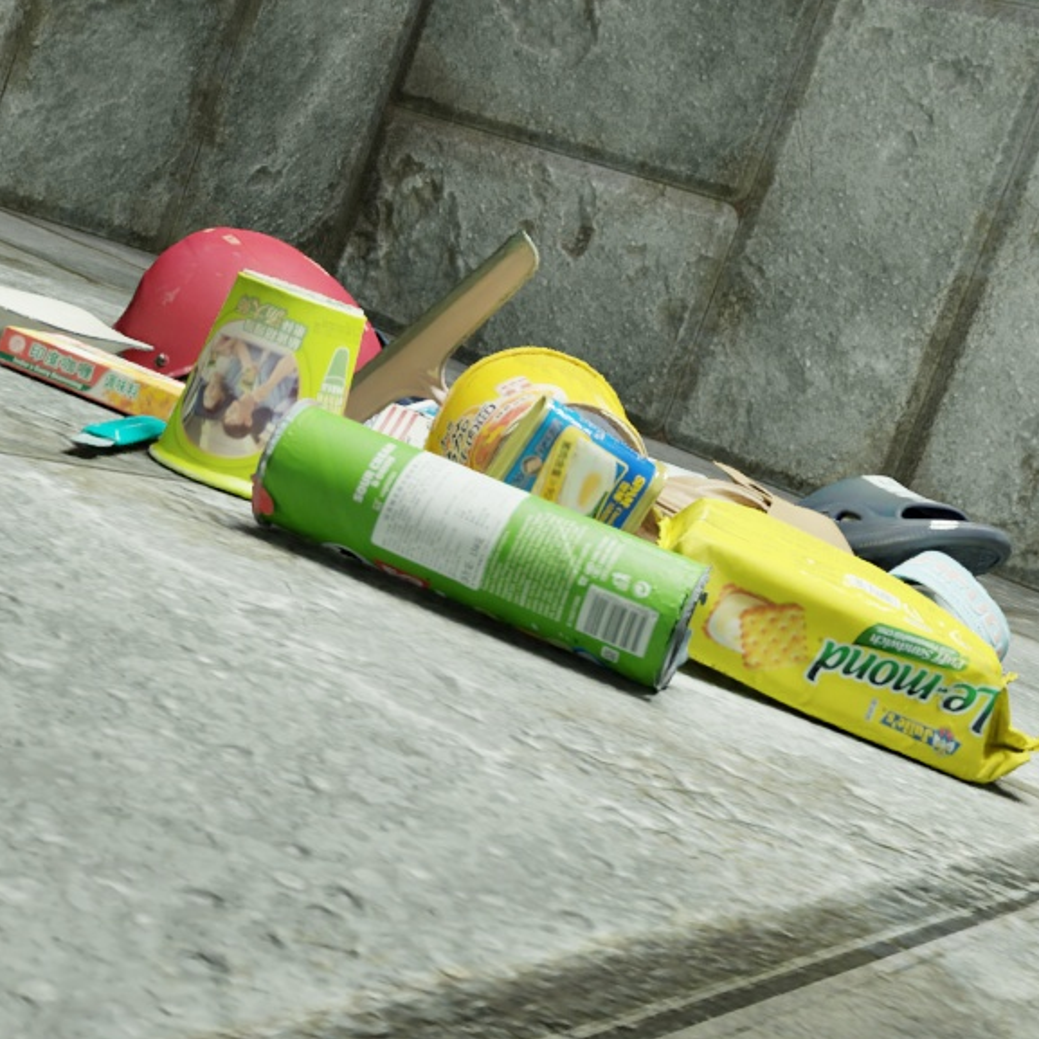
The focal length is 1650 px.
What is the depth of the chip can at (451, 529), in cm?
84.8
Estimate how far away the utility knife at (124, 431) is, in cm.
97.1
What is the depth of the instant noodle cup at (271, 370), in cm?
98.6
